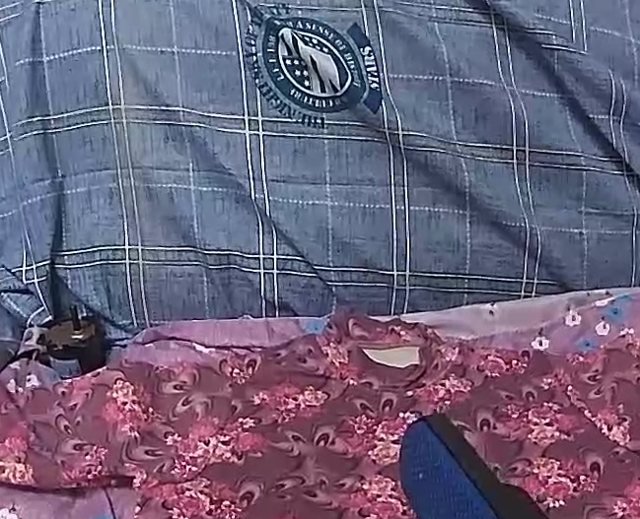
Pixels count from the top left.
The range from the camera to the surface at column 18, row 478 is 40.5 centimetres.
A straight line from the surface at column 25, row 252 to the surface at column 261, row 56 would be 33.1 centimetres long.
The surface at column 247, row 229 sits 62.9 centimetres from the camera.
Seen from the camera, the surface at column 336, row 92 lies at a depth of 62.0 centimetres.
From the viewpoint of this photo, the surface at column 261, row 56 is 61.3 centimetres away.
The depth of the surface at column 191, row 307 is 63.5 centimetres.
